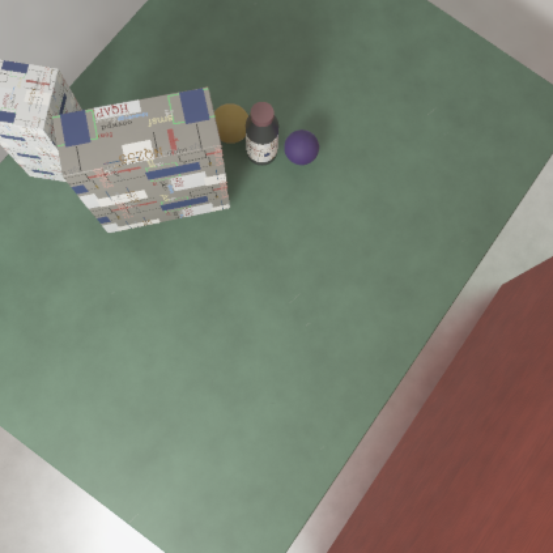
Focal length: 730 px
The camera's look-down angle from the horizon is 79°.
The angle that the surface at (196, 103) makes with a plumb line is 90°.
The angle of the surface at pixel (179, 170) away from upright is 0°.
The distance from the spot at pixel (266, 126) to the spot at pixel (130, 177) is 200 millimeters.
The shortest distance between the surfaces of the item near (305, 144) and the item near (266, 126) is 9 millimeters.
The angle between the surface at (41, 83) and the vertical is 90°.
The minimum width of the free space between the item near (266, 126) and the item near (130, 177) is 41 millimeters.
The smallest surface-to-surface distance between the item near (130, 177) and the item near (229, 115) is 22 millimeters.
